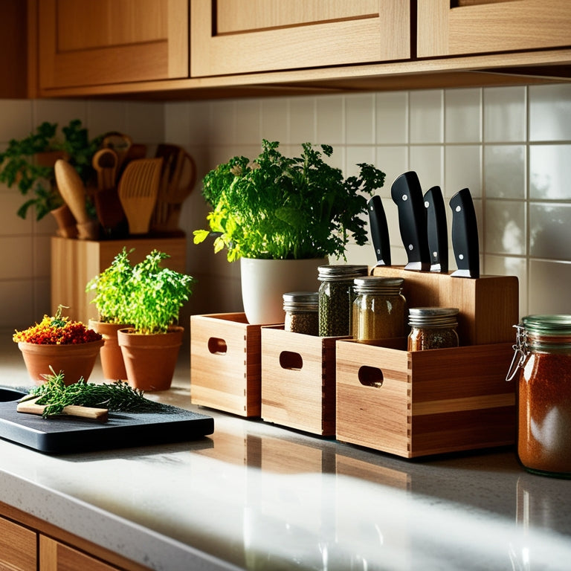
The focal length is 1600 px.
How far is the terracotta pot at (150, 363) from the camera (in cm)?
232.0
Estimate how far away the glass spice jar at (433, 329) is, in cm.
191.5
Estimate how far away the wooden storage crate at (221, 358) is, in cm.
213.7
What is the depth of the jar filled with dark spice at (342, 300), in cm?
203.5
